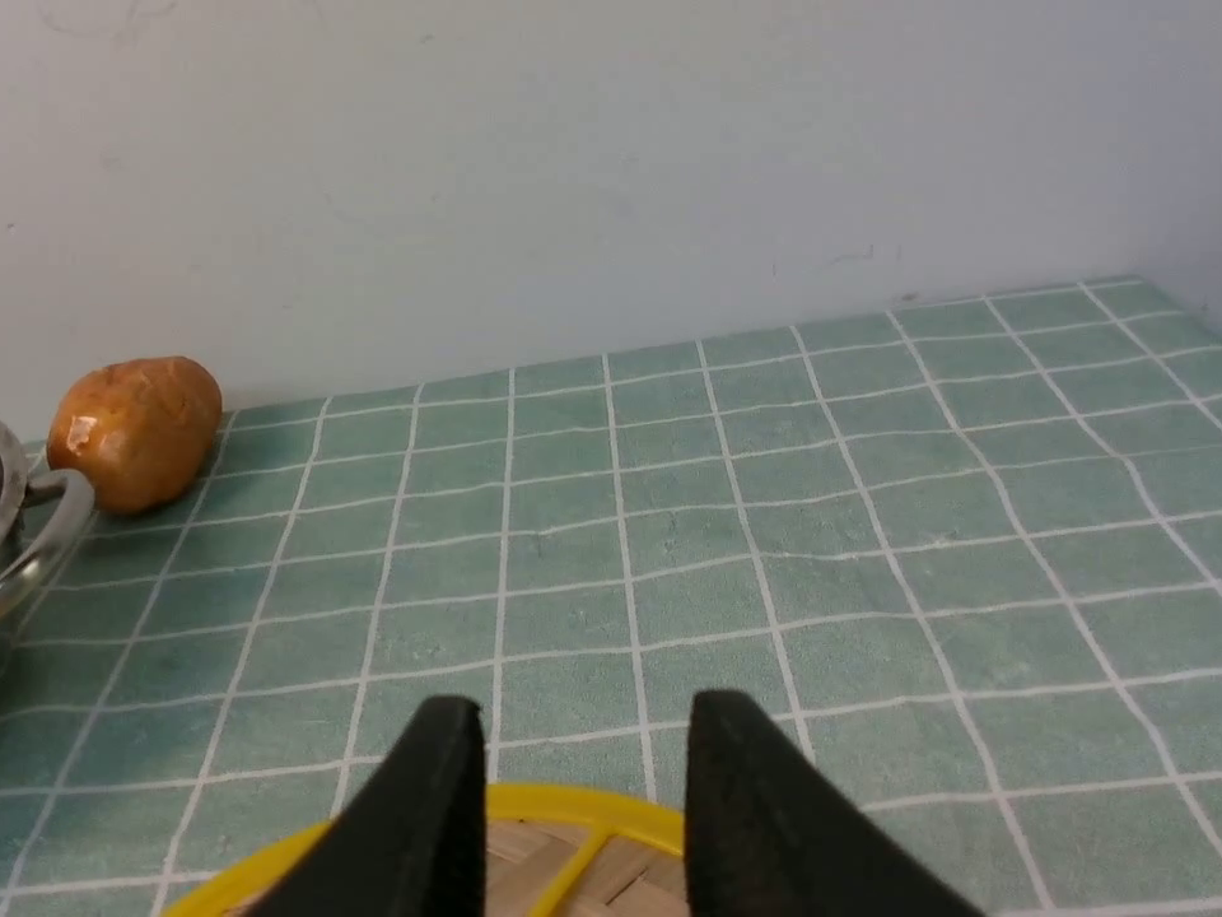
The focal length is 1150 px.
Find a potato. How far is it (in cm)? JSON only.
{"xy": [140, 409], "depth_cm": 46.5}
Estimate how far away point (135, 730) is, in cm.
37.1
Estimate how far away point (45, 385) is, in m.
0.573
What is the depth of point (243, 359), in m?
0.563
